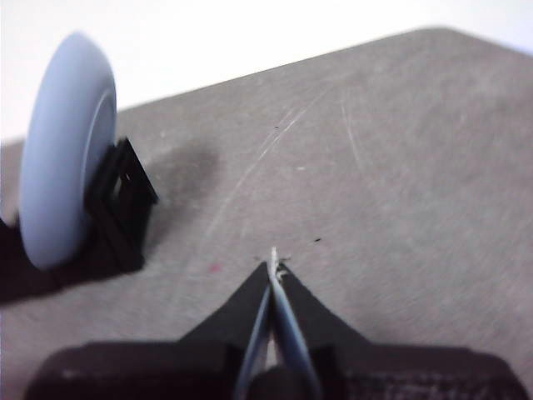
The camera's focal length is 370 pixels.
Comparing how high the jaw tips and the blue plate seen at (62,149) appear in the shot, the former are lower.
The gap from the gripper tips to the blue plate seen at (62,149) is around 19 centimeters.
